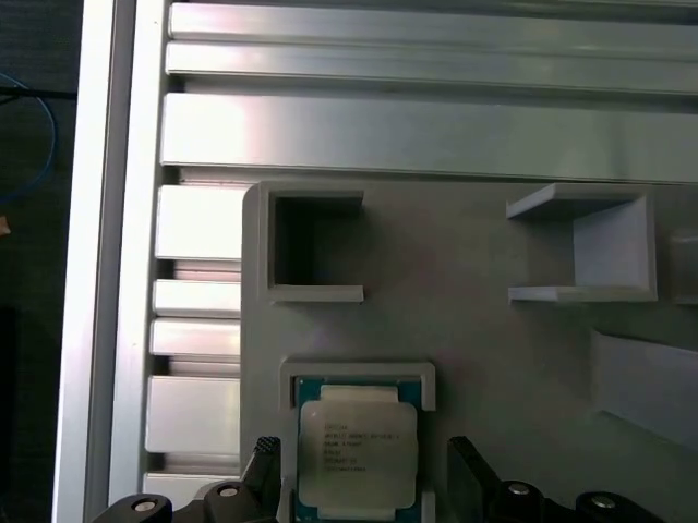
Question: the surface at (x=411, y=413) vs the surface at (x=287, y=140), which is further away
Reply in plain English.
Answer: The surface at (x=287, y=140) is further.

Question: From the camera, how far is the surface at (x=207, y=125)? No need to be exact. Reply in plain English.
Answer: Somewhere near 18 centimeters.

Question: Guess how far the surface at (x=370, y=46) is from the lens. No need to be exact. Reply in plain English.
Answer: Estimated at 18 centimeters.

